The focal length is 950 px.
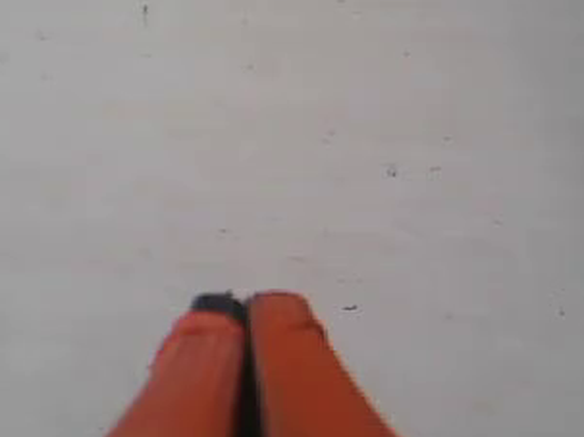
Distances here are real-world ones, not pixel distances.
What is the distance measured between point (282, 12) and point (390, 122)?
0.372 ft

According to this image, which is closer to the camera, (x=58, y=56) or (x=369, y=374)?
(x=369, y=374)

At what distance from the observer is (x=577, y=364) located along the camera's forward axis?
340 mm

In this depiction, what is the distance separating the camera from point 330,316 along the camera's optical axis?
1.162 feet

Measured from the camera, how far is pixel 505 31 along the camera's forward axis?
0.502m

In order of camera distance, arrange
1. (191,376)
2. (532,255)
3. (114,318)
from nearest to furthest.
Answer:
(191,376) → (114,318) → (532,255)

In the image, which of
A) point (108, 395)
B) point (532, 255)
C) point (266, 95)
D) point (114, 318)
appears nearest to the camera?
point (108, 395)

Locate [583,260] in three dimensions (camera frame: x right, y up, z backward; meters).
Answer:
(0.112, -0.016, -0.377)

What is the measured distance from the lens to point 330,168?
41.7 cm

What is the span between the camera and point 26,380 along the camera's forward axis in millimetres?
332

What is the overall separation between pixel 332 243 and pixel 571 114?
5.66 inches

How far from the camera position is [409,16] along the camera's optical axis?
51.3cm

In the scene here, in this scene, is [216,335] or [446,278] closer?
[216,335]

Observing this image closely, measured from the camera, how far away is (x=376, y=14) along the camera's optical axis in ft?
1.689

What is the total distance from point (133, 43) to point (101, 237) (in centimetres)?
14.8

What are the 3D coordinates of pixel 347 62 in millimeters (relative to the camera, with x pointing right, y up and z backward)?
(29, 79, -479)

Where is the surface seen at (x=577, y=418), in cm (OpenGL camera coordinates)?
(9.2, -6.4, -32.4)

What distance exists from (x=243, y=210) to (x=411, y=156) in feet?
0.268

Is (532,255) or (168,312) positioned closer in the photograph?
(168,312)

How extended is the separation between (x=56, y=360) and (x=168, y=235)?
0.233ft

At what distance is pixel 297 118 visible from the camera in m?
0.444

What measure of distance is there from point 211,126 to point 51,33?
0.404ft

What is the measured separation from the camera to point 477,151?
0.427 meters
